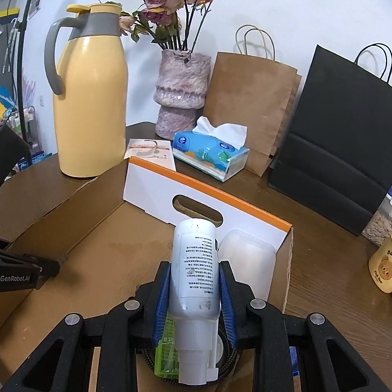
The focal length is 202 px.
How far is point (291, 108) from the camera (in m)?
0.354
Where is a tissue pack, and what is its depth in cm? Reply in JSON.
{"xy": [210, 152], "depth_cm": 36.4}
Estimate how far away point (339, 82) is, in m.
0.234
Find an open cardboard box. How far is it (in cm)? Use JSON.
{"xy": [118, 240], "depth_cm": 23.4}
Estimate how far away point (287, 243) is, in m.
0.198
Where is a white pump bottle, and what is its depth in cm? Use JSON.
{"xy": [195, 270], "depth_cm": 10.5}
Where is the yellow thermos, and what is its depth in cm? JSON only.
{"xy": [89, 103], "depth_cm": 24.0}
